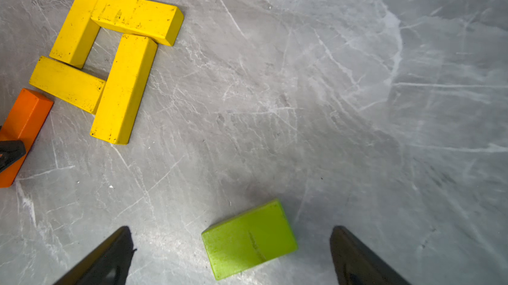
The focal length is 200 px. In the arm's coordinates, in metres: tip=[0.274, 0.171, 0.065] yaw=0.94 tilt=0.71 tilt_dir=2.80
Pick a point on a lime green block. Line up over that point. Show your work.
Lime green block: at (252, 238)
Going straight down, the gripper lands at: (247, 217)
Error right in the picture ≈ 0.003 m
Error up in the picture ≈ -0.011 m
Picture right, in the arm's axes = (cos(yaw), sin(yaw)) = (cos(0.94), sin(0.94)) = (0.590, 0.808)
Picture up, in the arm's axes = (-sin(yaw), cos(yaw)) = (-0.808, 0.590)
Move = error right × picture right + error up × picture up = 0.003 × (0.590, 0.808) + (-0.011) × (-0.808, 0.590) = (0.011, -0.004) m
New position = tip + move = (0.274, 0.171) + (0.011, -0.004) = (0.285, 0.167) m
Distance to move = √(0.011² + (-0.004)²) = 0.012 m
Lined up before the move (within 0.02 m)? 0.012 < 0.02, so yes
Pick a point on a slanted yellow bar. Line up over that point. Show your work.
Slanted yellow bar: at (121, 96)
Going straight down, the gripper lands at: (247, 217)
Error right in the picture ≈ -0.108 m
Error up in the picture ≈ 0.086 m
Picture right, in the arm's axes = (cos(yaw), sin(yaw)) = (cos(0.94), sin(0.94)) = (0.590, 0.808)
Picture up, in the arm's axes = (-sin(yaw), cos(yaw)) = (-0.808, 0.590)
Move = error right × picture right + error up × picture up = -0.108 × (0.590, 0.808) + 0.086 × (-0.808, 0.590) = (-0.133, -0.037) m
New position = tip + move = (0.274, 0.171) + (-0.133, -0.037) = (0.141, 0.134) m
Distance to move = √((-0.133)² + (-0.037)²) = 0.138 m
Lined up before the move (within 0.02 m)? 0.138 ≥ 0.02, so no
